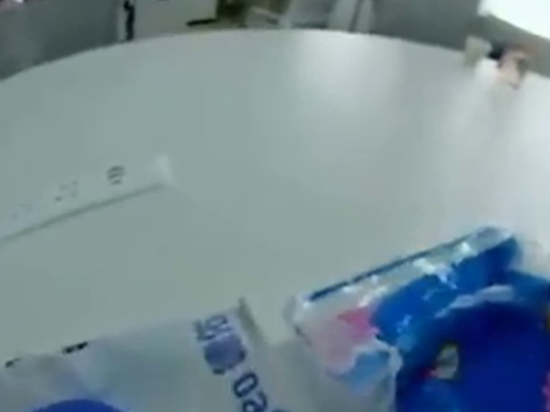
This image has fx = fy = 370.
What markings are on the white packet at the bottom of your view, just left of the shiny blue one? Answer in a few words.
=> Dark blue lettering and a round mark
How far off is the blue packet at (x=458, y=348) from whoever took this picture? Use centimetres. Roughly is fine. Format: JSON
=> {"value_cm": 13}
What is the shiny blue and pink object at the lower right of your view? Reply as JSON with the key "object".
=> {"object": "plastic packet"}
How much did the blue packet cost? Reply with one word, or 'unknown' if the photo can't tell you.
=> Unknown
How far does point (x=234, y=137) lie from the point of view of this shot? Use centimetres. Roughly is fine. Format: JSON
=> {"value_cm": 34}
Between the white desk at (x=309, y=164) and point (x=517, y=112), what's closest to the camera? Format: JSON
=> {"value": "white desk at (x=309, y=164)"}
